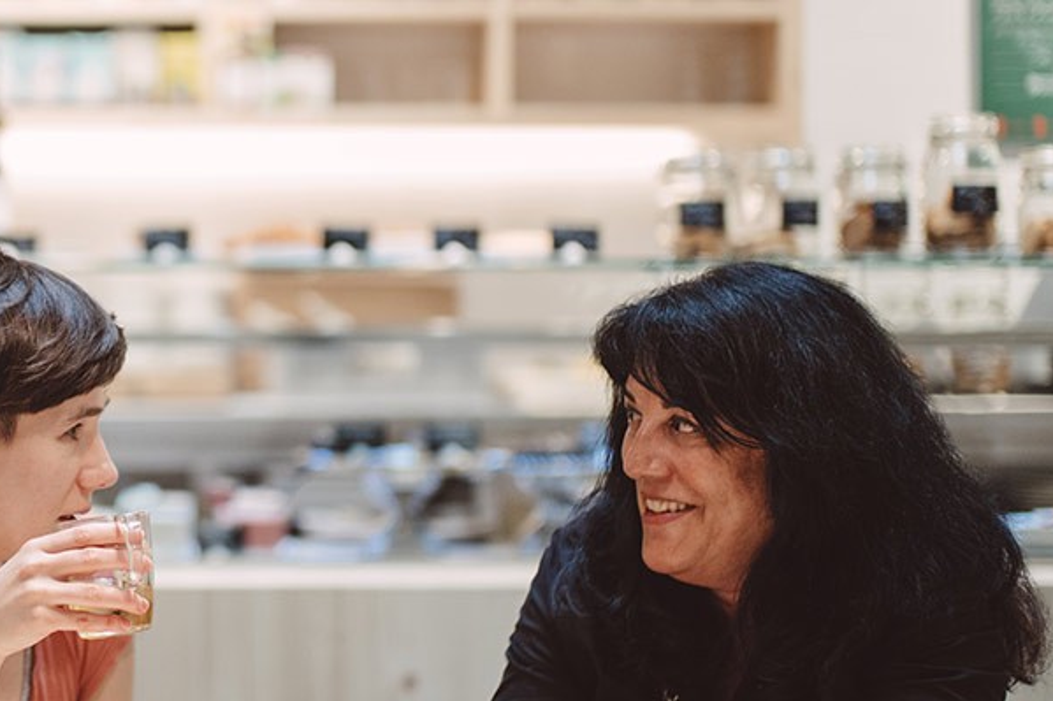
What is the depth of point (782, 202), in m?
2.93
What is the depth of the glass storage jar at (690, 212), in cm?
294.9
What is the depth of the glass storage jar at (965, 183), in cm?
286.5
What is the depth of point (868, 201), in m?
2.92
